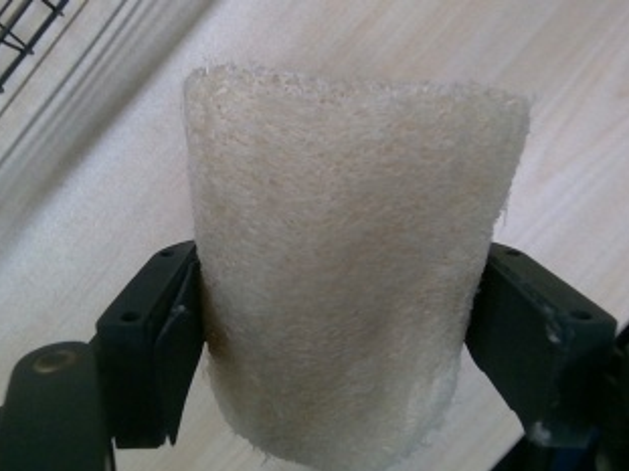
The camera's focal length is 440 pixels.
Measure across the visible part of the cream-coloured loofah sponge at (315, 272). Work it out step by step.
Real size ≈ 4.9 cm
Opposite edges: (203, 264), (476, 284)
Size in pixels = √((476 - 203)² + (284 - 264)²) = 274 px
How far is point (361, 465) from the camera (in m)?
0.087
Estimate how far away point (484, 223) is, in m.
0.072
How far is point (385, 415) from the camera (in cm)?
8.3
